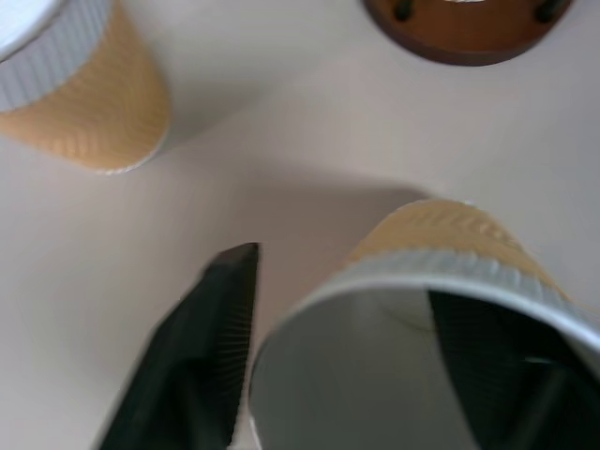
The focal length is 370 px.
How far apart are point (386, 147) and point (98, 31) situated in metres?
0.12

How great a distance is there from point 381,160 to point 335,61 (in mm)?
56

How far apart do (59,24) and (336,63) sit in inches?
4.83

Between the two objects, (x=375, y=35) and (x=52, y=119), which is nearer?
(x=52, y=119)

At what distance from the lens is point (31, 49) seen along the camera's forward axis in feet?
0.30

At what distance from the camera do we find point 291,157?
175mm

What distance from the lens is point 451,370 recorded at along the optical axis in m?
0.09

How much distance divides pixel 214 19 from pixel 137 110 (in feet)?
0.25

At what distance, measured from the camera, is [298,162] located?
17.4 centimetres

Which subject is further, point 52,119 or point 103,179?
point 103,179

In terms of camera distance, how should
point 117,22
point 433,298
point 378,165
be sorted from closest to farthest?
1. point 433,298
2. point 117,22
3. point 378,165

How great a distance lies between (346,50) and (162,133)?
98 millimetres

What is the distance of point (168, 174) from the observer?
17.6 cm

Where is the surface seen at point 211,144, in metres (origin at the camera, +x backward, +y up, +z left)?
(-0.178, 0.039, 0.043)

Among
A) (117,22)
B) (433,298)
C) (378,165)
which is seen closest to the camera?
(433,298)

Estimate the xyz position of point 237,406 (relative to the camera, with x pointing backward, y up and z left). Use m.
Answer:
(-0.076, -0.037, 0.013)

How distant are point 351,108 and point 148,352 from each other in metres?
0.15

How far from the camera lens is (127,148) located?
0.16 metres

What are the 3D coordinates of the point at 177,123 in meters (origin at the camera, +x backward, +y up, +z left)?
(-0.179, 0.050, 0.060)

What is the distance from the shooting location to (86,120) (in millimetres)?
124

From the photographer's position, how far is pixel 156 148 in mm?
174

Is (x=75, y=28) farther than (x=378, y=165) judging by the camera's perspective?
No

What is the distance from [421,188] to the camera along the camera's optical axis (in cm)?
16.9
